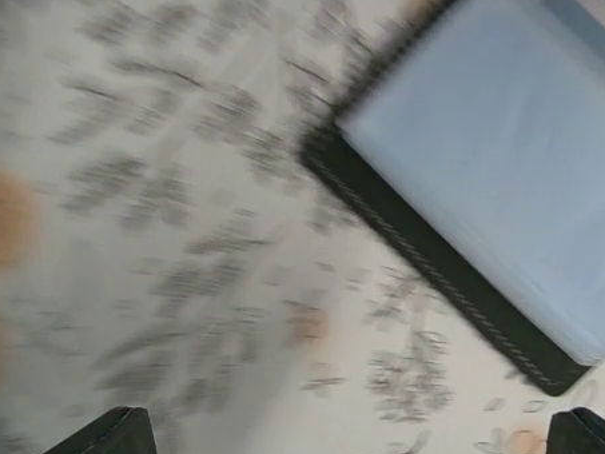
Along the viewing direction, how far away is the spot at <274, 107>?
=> Approximately 166 millimeters.
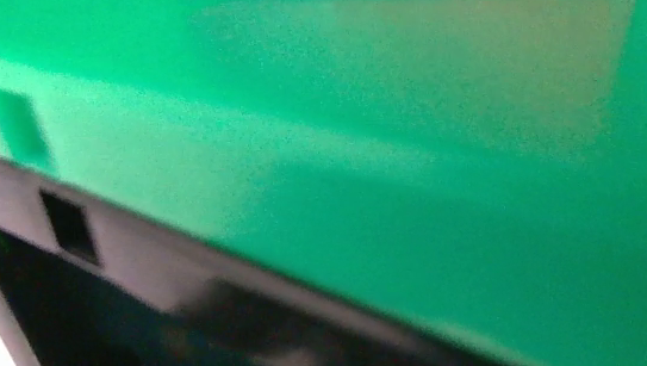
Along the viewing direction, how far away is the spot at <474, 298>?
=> Approximately 31 millimeters.
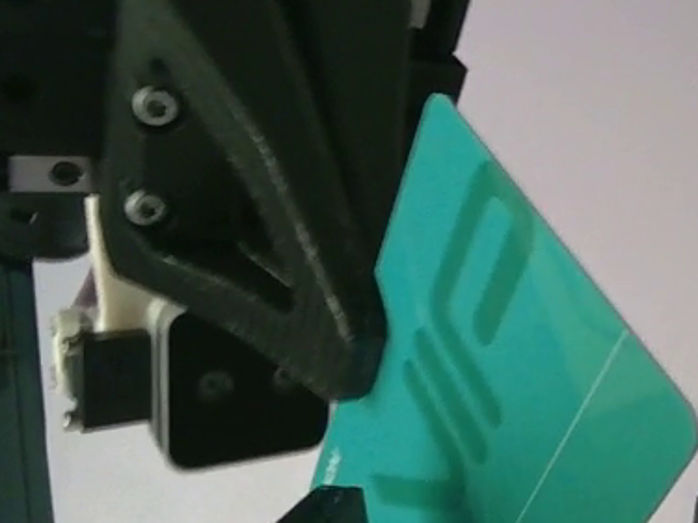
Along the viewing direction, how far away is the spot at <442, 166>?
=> Approximately 94 millimeters.
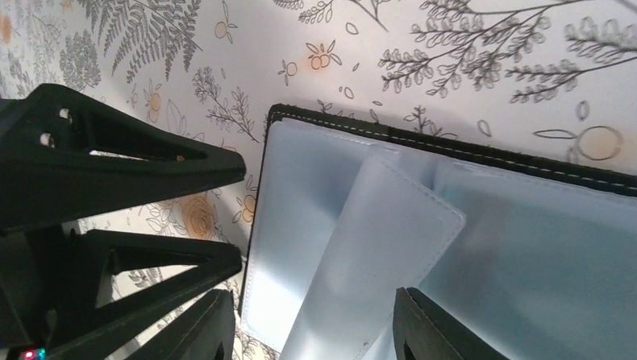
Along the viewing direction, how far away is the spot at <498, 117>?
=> Approximately 104 millimeters.
